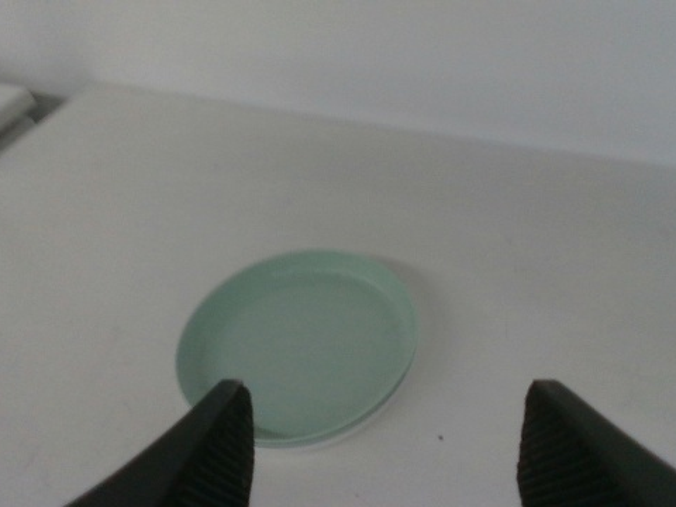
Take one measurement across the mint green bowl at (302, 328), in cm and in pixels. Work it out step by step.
Physical size ≈ 18.4 cm
Edges: (191, 402), (406, 294)
Apparent size = √((406 − 191)² + (402 − 294)²) = 241 px
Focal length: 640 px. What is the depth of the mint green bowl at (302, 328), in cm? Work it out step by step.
Distance from the camera = focal length × physical size ÷ apparent size = 640 × 18.4 ÷ 241 = 48.9 cm
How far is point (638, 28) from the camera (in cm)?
53.0
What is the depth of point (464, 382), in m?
0.47
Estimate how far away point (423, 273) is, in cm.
54.4
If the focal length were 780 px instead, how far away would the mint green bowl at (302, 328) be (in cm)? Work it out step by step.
Distance from the camera = focal length × physical size ÷ apparent size = 780 × 18.4 ÷ 241 = 59.6 cm
